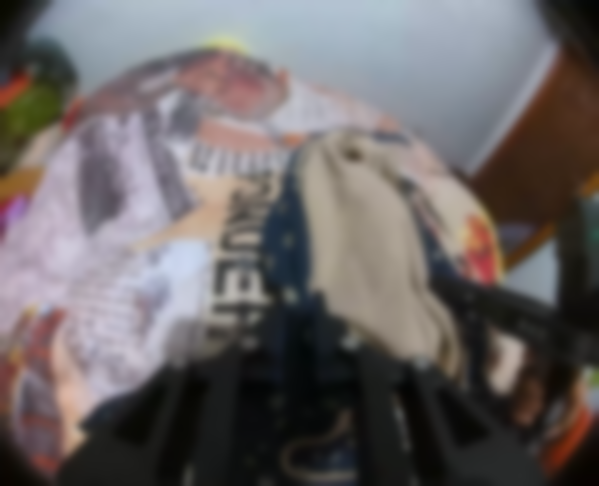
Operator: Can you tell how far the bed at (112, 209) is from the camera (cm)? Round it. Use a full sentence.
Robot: In camera coordinates, the bed at (112, 209) has a depth of 19cm.
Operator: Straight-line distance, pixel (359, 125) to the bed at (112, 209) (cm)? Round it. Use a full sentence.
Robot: The bed at (112, 209) lies at a distance from pixel (359, 125) of about 39cm.
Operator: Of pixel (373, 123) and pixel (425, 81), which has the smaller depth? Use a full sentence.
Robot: Between pixel (373, 123) and pixel (425, 81), the one closer to the camera is pixel (373, 123).
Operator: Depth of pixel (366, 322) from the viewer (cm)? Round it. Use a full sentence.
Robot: From the viewpoint of this photo, pixel (366, 322) is 13cm away.
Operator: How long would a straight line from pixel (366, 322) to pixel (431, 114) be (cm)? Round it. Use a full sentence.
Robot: A straight line from pixel (366, 322) to pixel (431, 114) would be 164cm long.
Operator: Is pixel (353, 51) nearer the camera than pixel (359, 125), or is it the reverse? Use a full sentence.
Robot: Measured from the camera, the closer of pixel (353, 51) and pixel (359, 125) is pixel (359, 125).
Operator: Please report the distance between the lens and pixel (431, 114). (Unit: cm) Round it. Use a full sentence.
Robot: Pixel (431, 114) lies at roughly 120cm from the camera.
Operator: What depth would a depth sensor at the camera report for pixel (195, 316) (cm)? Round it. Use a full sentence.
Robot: Pixel (195, 316) has a depth from the camera of 13cm.
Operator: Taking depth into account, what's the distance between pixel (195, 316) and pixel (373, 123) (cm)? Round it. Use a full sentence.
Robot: The estimated distance from pixel (373, 123) to pixel (195, 316) is 40cm.
